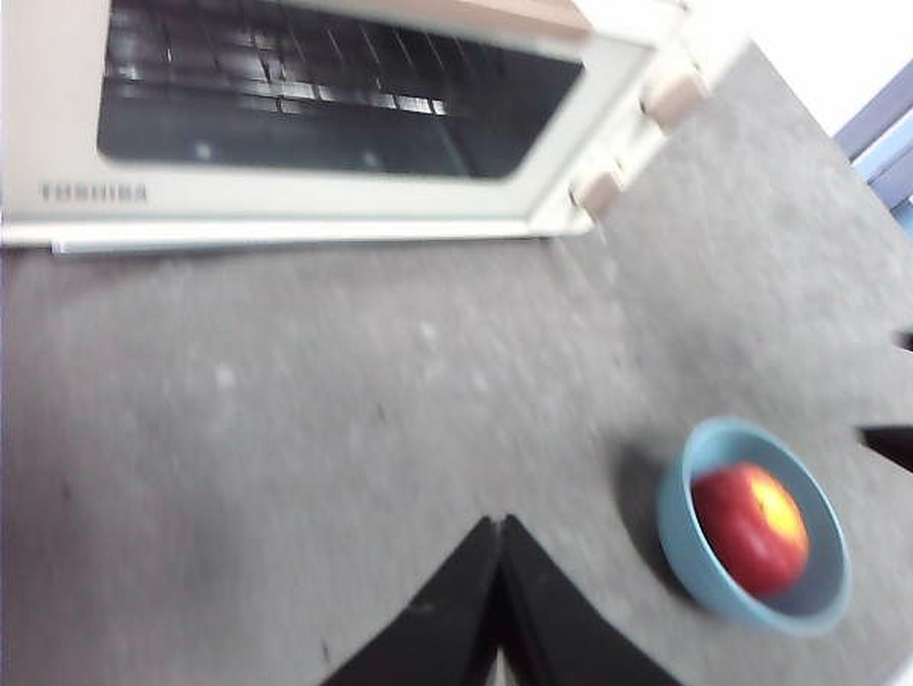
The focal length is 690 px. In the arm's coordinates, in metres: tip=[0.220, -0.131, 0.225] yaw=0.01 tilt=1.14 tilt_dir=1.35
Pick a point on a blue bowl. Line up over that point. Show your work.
Blue bowl: at (805, 610)
Going straight down, the gripper lands: below the image
Error right in the image ≈ 0.268 m
Error up in the image ≈ 0.094 m
Image right, in the arm's axes = (cos(yaw), sin(yaw)) = (cos(0.01), sin(0.01)) = (1.000, 0.010)
Image up, in the arm's axes = (-sin(yaw), cos(yaw)) = (-0.010, 1.000)
Move = error right × image right + error up × image up = 0.268 × (1.000, 0.010) + 0.094 × (-0.010, 1.000) = (0.267, 0.097) m
New position = tip + move = (0.220, -0.131) + (0.267, 0.097) = (0.487, -0.034) m
Distance to move = √(0.267² + 0.097²) = 0.284 m
Lined up to begin with (within 0.02 m)? 0.284 ≥ 0.02, so no
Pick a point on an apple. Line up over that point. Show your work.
Apple: at (751, 523)
Going straight down, the gripper lands: below the image
Error right in the image ≈ 0.223 m
Error up in the image ≈ 0.128 m
Image right, in the arm's axes = (cos(yaw), sin(yaw)) = (cos(0.01), sin(0.01)) = (1.000, 0.010)
Image up, in the arm's axes = (-sin(yaw), cos(yaw)) = (-0.010, 1.000)
Move = error right × image right + error up × image up = 0.223 × (1.000, 0.010) + 0.128 × (-0.010, 1.000) = (0.222, 0.130) m
New position = tip + move = (0.220, -0.131) + (0.222, 0.130) = (0.442, -0.001) m
Distance to move = √(0.222² + 0.130²) = 0.257 m
Lined up to begin with (within 0.02 m)? 0.257 ≥ 0.02, so no
